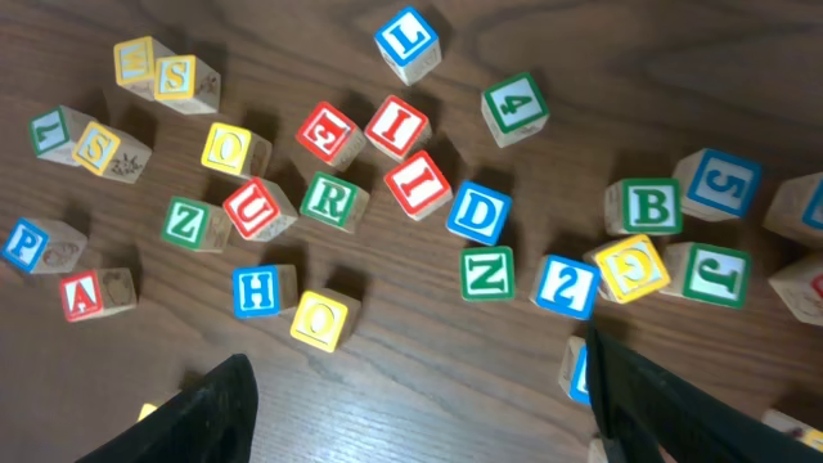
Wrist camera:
- Does the yellow block at (x=635, y=275) lie to the right of the gripper in the frame?
- Yes
- In this gripper-camera shot, is the cube at (x=406, y=39) positioned more than 10 cm from the fingertips, measured point to point?
- Yes
- Given the cube at (x=406, y=39), is the yellow block at (x=635, y=275) down or up from it in the picture?
- Down
